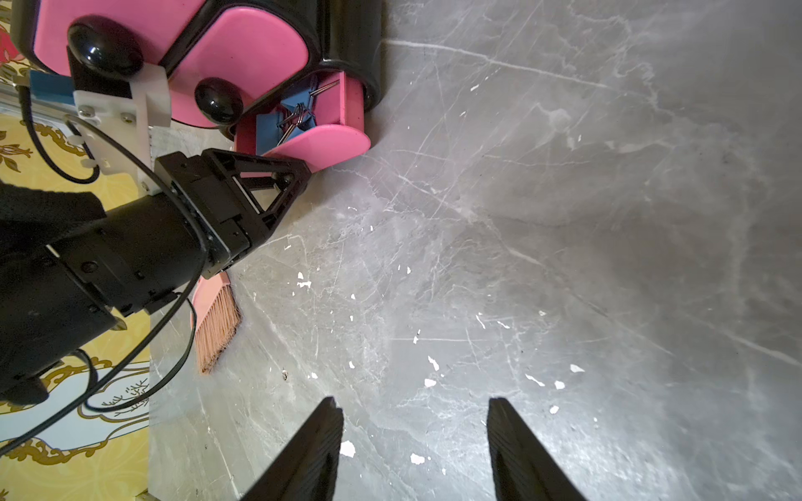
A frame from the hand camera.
**Question:** Is 30in more than the distance from the fingertips to the small broom located at x=213, y=299?
[A] Yes
[B] No
**Answer:** [A]

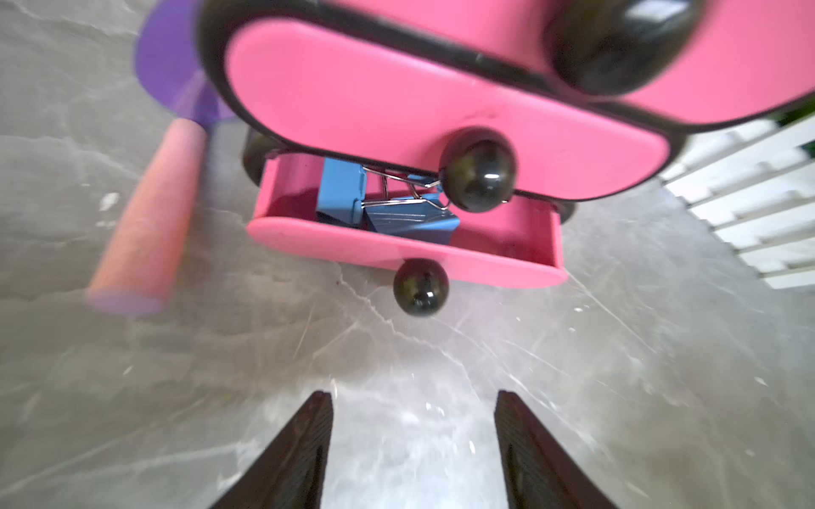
**Question:** Is 10in more than the distance from the fingertips to the pink brush located at x=134, y=278?
[A] Yes
[B] No
**Answer:** [A]

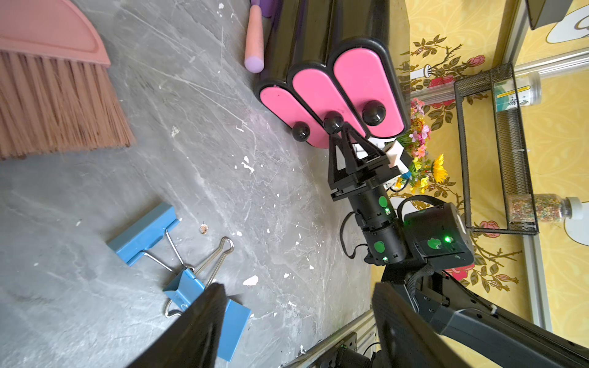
**Question:** Is 4in more than the distance from the fingertips to the pink hand broom located at x=60, y=106?
[A] Yes
[B] No
**Answer:** [B]

